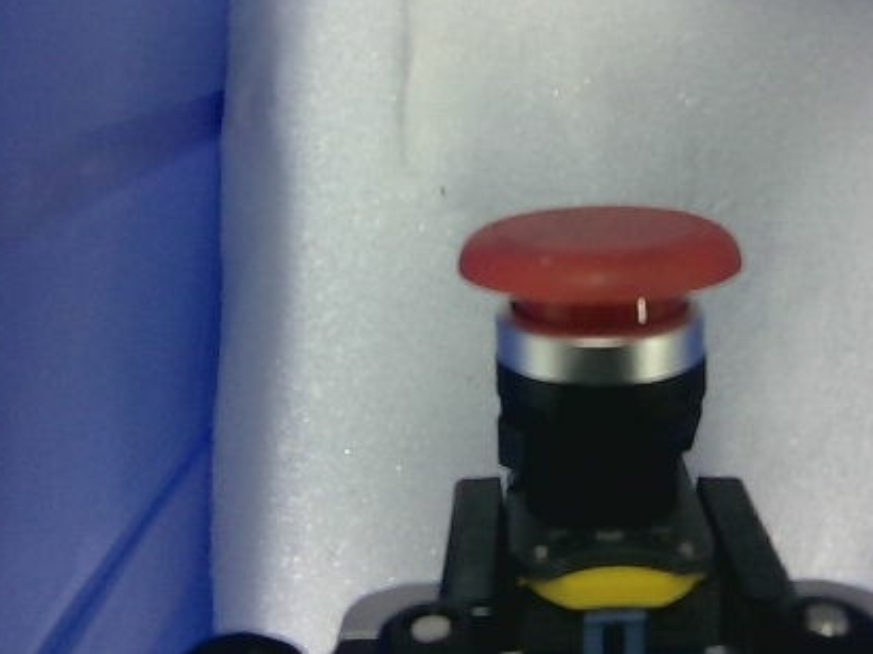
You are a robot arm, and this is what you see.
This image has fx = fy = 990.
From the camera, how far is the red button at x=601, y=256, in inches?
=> 5.5 inches
